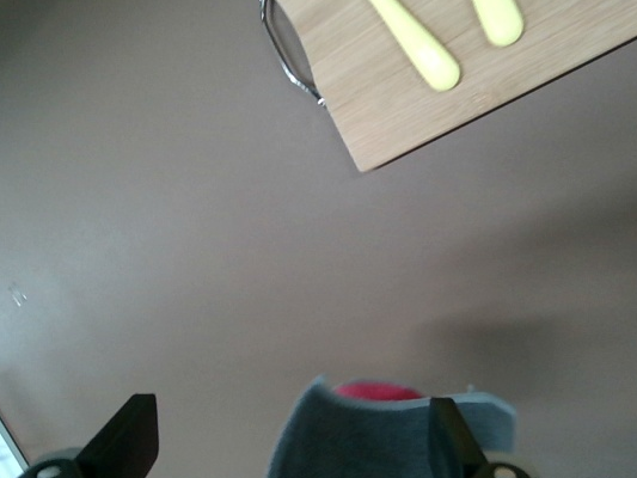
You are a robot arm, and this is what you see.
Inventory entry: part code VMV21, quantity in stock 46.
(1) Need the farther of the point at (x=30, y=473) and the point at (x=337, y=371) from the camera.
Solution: the point at (x=337, y=371)
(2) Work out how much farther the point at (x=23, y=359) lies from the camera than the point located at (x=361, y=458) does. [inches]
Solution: ~18.5 inches
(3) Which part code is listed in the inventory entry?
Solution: VMV21
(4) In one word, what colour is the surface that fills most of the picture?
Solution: Grey
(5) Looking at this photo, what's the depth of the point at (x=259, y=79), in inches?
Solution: ~15.2 inches
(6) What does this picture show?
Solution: A robot's gripper reaches over a plain grey surface, with a blue-grey felt-like item and something pinkish-red at the bottom, and a wooden board with a metal handle and two pale yellow-green handles at the top.
